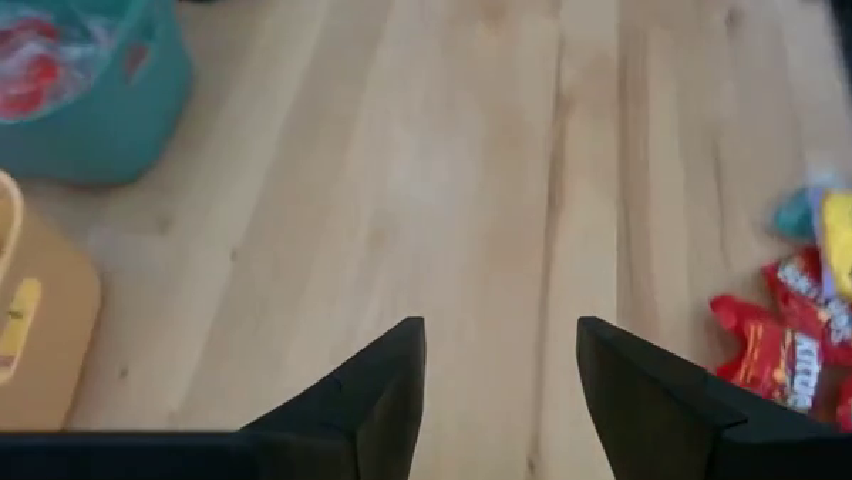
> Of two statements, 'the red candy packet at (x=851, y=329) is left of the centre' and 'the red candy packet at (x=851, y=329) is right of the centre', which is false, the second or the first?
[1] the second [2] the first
2
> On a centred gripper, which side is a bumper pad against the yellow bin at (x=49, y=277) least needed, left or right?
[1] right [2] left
1
